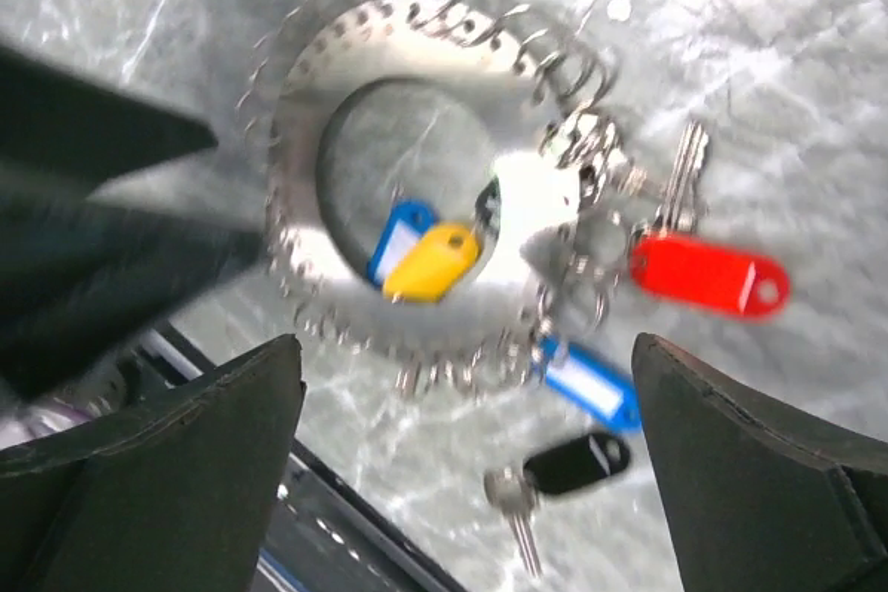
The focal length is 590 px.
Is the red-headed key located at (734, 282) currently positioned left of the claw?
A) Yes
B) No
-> B)
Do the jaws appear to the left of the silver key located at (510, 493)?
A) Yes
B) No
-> A)
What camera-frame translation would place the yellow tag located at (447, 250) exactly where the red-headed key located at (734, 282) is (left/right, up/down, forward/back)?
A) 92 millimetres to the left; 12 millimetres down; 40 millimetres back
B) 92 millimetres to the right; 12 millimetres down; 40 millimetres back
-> B)
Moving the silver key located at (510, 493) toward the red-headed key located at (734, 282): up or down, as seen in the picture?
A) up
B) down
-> A)
